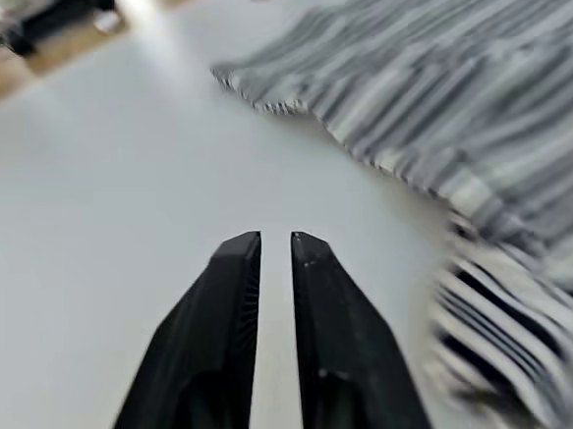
Can you tell how far point (232, 295) is from the camera? Measure in cm.
Answer:
Approximately 6.2 cm.
Does the camera see point (544, 237) at a greater distance than point (323, 269)?
Answer:
Yes
In this image, is point (317, 279) over 3.2 cm away from the camera?
Answer:
Yes
What's the distance from my viewpoint to point (528, 293)? Measure in cm.
Answer:
I'd say 8.6 cm.
please estimate depth for point (540, 357)
Measure in cm.
Answer:
7.6 cm, roughly.
Please tell me the depth of point (312, 254) as seen from the camera. Measure in cm.
Answer:
Approximately 7.5 cm.
Distance between point (544, 237) and point (317, 279) please
Measure in cm.
Answer:
About 8.1 cm.
